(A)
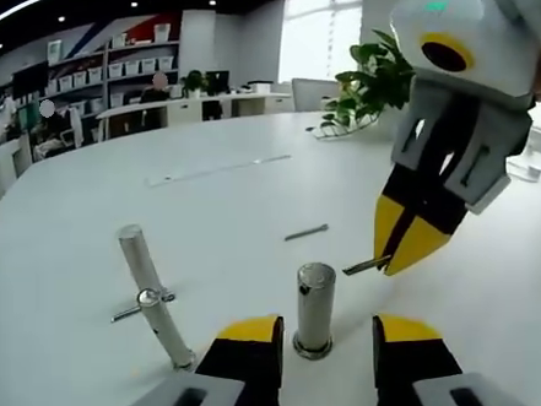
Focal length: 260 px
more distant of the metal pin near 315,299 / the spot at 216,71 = The spot at 216,71.
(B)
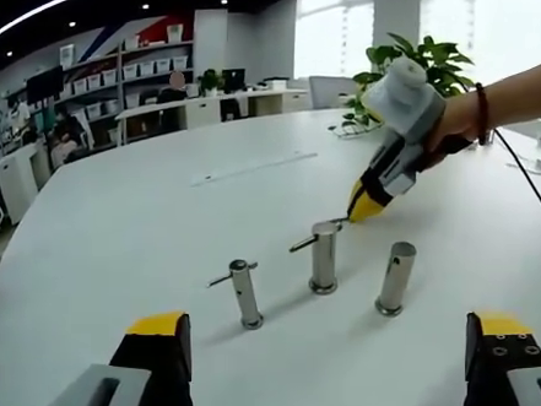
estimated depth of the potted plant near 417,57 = 26 inches.
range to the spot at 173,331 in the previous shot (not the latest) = 5 inches.
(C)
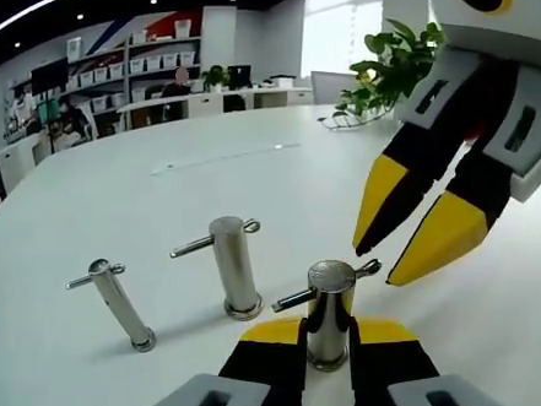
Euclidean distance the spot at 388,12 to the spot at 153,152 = 120 inches.
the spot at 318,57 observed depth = 146 inches.
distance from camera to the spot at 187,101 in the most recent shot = 106 inches.
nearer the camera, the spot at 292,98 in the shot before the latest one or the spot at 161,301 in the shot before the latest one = The spot at 161,301 in the shot before the latest one.
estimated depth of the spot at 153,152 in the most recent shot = 21 inches.
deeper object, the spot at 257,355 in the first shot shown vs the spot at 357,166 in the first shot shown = The spot at 357,166 in the first shot shown.
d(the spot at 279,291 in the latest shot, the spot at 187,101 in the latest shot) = 116 inches.
